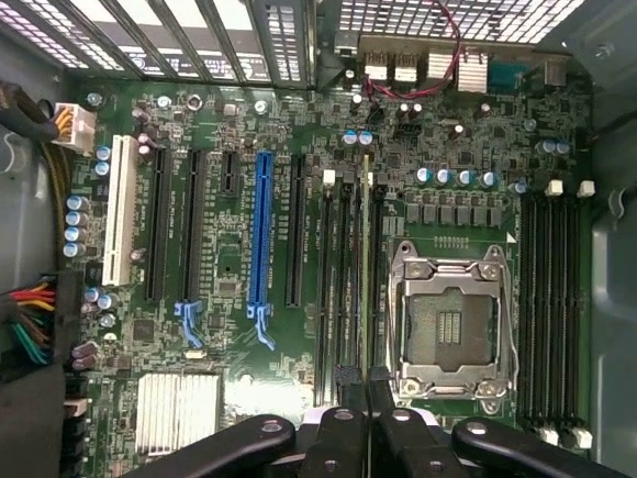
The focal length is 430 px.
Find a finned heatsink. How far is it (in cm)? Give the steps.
Position in the image: (179, 413)
Opposite edges: (136, 414), (219, 414)
Apparent size = 219 - 136 = 83 px
Real size: about 4.6 cm
Depth = focal length * real size / apparent size = 430 * 4.6 / 83 = 23.8 cm
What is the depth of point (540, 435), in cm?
24.9
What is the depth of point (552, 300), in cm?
26.4
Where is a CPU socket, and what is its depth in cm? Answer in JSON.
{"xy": [447, 325], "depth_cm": 26.1}
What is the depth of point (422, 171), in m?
0.259
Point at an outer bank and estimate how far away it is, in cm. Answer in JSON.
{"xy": [557, 302], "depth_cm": 26.3}
